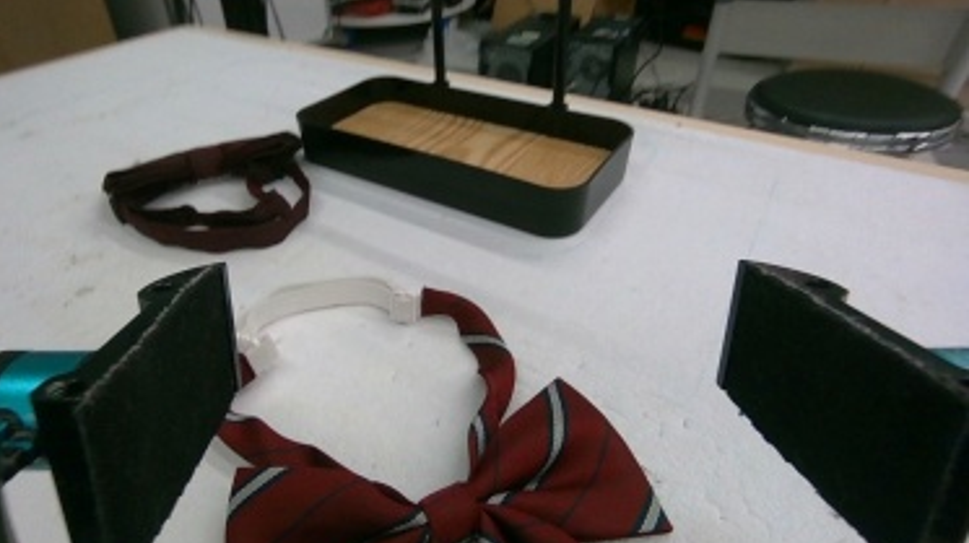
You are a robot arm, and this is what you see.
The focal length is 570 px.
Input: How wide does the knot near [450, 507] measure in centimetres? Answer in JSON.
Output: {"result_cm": 1.5}
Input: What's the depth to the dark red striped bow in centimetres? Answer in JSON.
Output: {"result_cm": 17.0}
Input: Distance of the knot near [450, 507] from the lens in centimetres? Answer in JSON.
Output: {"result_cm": 16.2}
